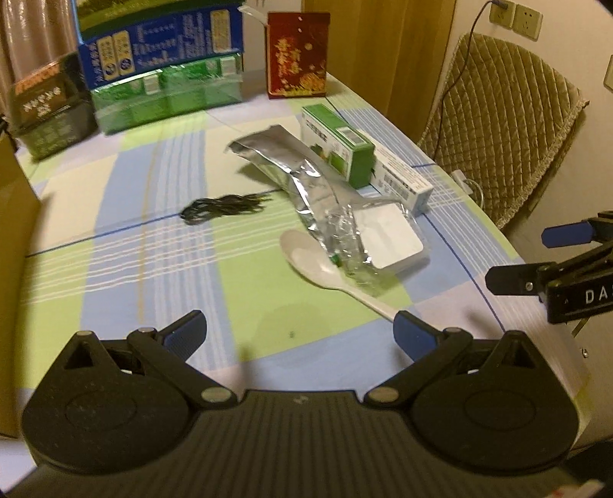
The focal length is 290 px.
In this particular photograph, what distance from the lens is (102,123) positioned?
1.236 ft

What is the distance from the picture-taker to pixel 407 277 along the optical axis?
0.799 ft

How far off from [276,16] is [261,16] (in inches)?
0.94

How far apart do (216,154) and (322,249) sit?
0.209m

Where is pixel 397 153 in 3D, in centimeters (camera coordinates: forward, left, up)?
(37.2, -13.6, 12.8)

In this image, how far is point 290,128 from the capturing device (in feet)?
1.319

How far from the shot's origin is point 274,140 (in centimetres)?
27.9

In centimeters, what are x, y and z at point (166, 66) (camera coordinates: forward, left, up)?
(36.0, 21.8, 28.7)

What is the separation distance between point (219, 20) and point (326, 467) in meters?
0.502

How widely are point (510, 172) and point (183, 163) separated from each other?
0.728 meters

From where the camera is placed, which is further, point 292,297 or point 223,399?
point 292,297

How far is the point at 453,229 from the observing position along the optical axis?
0.934 ft

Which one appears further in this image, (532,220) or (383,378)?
(532,220)

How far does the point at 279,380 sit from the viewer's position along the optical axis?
0.185m

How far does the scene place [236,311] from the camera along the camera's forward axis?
0.220 meters

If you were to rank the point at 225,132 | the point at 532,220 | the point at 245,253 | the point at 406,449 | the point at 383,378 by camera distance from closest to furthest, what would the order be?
1. the point at 406,449
2. the point at 383,378
3. the point at 245,253
4. the point at 225,132
5. the point at 532,220

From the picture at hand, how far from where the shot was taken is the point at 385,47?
2.088ft

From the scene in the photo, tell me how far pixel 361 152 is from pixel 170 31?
355 millimetres

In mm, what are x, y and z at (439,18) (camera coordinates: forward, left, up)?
(586, -420, 681)

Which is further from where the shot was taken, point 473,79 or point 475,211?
point 473,79

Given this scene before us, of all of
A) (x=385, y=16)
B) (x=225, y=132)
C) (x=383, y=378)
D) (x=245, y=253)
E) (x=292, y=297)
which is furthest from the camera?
(x=385, y=16)

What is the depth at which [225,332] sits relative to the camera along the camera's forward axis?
20.8 cm

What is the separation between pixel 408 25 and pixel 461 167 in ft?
1.472
